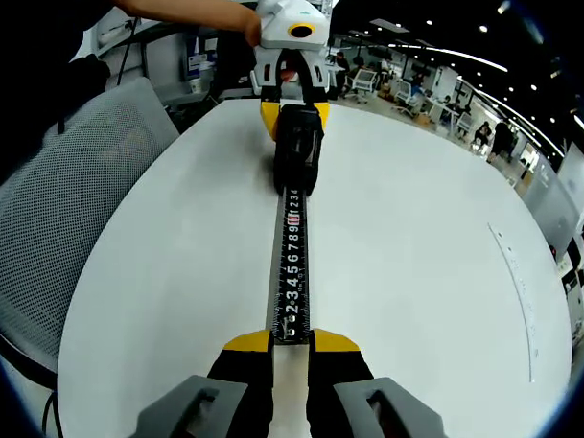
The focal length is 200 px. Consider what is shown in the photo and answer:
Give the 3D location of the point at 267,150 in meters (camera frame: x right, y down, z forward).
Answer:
(-0.037, -0.102, 0.289)

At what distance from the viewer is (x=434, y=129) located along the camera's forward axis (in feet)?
10.290

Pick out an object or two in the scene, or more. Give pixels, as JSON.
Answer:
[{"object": "black garment", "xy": [40, 35]}]

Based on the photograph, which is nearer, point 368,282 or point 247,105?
point 368,282

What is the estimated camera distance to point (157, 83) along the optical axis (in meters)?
1.504

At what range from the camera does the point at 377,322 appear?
5.08 inches

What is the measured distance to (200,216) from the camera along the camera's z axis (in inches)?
7.46

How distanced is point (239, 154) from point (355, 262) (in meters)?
0.215

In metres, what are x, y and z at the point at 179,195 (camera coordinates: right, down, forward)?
(-0.130, -0.029, 0.210)

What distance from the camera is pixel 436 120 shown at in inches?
130.55

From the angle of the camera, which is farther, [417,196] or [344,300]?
[417,196]

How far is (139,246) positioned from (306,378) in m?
0.184

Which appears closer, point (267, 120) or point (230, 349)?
point (230, 349)

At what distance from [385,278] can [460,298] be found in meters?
0.095

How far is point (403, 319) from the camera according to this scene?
13.0 centimetres

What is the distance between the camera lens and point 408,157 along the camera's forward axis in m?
0.317

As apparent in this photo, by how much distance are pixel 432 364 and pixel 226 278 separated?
0.184m

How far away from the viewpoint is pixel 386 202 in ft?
0.731
